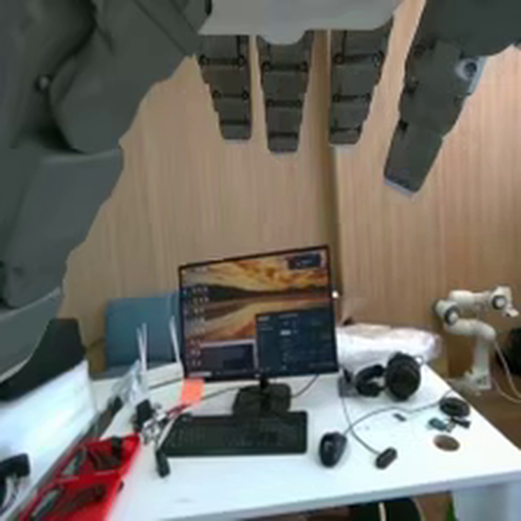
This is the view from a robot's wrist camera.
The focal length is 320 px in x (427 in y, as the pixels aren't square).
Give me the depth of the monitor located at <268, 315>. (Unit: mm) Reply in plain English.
In camera coordinates, the monitor located at <268, 315> has a depth of 1096 mm.

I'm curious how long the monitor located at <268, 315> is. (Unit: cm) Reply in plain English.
The maximum extent of the monitor located at <268, 315> is roughly 53.1 cm.

